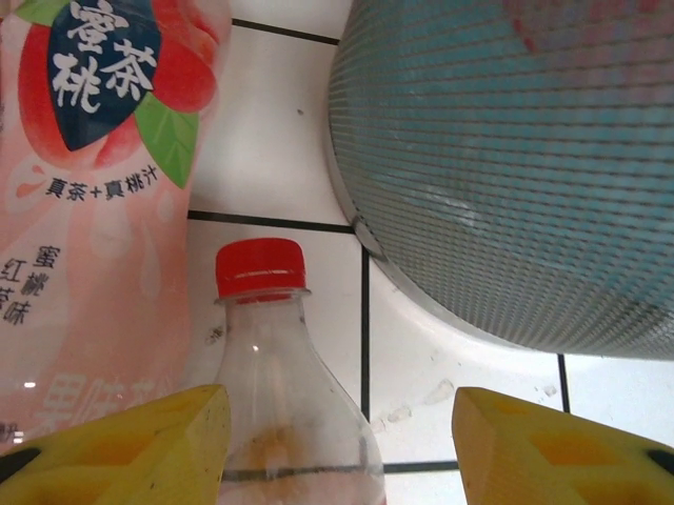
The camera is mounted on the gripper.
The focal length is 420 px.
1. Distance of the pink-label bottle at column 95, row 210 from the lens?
10.9 centimetres.
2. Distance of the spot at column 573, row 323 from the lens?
12.5 centimetres.
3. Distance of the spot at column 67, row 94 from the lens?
11.0 centimetres.
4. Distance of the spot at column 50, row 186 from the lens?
10.5 centimetres.
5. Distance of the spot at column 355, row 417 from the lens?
16.2 centimetres.
